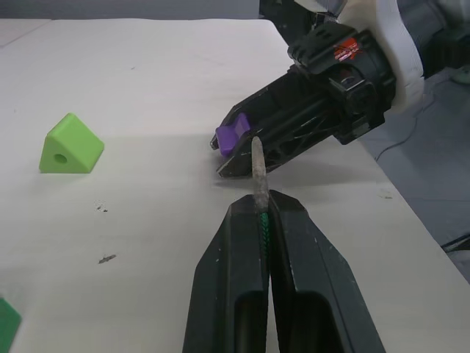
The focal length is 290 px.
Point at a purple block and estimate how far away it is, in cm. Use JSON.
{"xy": [229, 134], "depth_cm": 18.5}
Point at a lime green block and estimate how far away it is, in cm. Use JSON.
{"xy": [72, 150], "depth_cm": 17.7}
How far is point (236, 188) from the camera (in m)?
0.18
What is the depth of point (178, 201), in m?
0.17
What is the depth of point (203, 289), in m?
0.06
